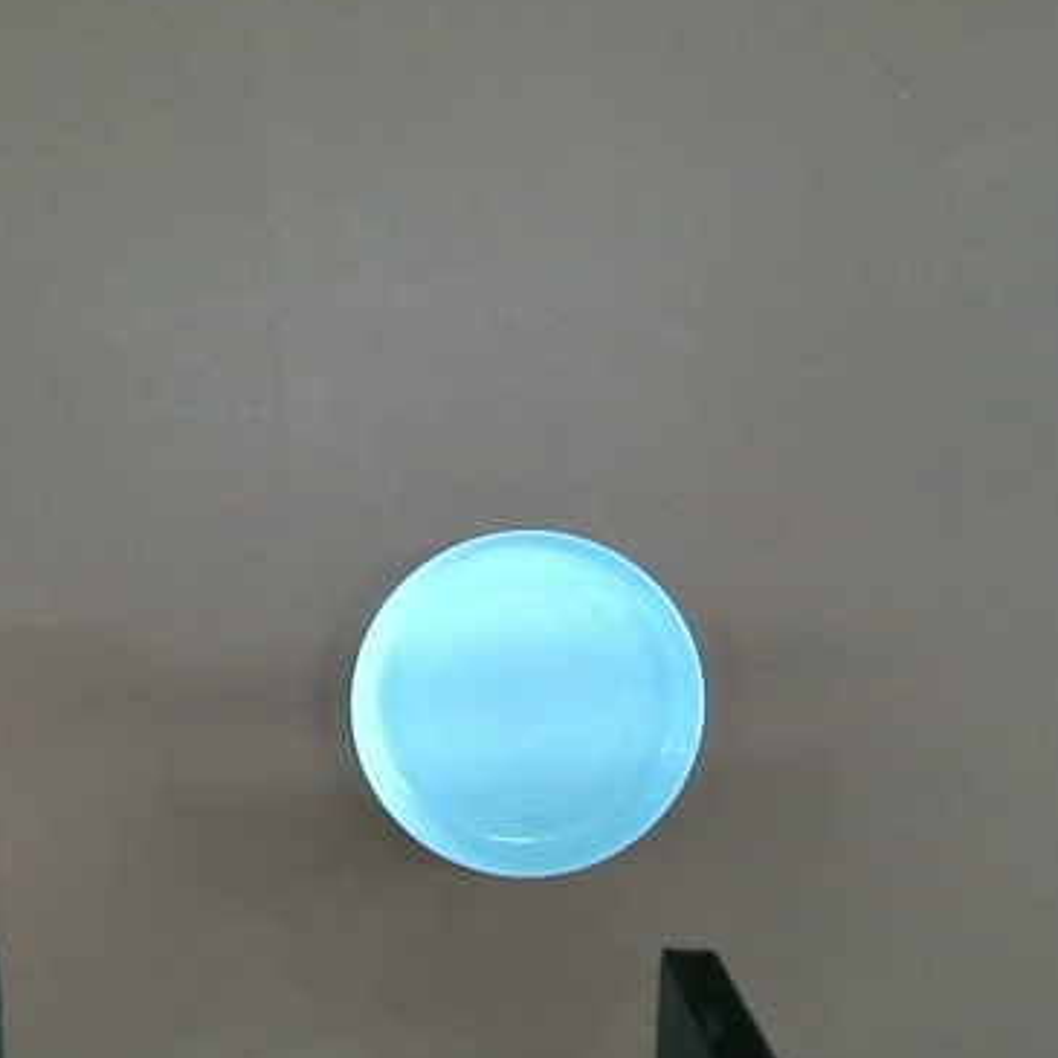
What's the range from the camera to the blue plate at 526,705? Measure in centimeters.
59.9 cm
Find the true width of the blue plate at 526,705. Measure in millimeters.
183 mm
